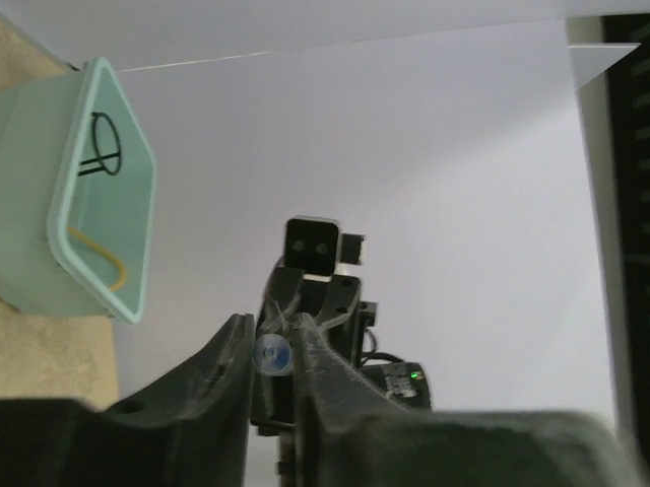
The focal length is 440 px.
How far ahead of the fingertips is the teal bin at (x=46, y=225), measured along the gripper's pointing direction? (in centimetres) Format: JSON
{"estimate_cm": 20.3}
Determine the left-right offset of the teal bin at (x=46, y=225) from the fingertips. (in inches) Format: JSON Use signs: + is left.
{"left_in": 8.8}
